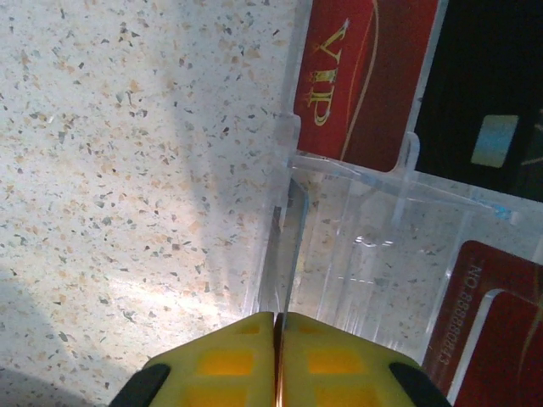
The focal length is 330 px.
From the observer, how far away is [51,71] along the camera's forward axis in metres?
0.119

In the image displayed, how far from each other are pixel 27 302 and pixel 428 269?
0.168m

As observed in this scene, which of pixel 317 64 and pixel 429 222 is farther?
pixel 429 222

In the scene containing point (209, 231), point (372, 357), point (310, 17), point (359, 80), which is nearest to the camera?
point (372, 357)

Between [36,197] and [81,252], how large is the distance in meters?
0.027

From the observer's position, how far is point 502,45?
0.072m

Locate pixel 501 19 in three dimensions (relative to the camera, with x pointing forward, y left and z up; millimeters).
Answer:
(73, -51, 41)

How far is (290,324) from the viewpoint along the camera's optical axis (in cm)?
8.1

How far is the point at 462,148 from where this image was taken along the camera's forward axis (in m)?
0.079

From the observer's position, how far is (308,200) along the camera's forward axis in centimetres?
12.3

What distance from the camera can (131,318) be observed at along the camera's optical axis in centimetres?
14.1

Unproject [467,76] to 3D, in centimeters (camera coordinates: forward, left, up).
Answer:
(7.9, -4.7, 3.1)

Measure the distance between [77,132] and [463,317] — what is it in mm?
140

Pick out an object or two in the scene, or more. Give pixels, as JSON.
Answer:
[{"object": "clear plastic stand", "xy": [365, 246]}]

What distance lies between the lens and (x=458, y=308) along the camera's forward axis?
0.274 ft

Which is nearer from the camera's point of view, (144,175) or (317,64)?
(317,64)

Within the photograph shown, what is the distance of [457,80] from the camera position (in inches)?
3.21
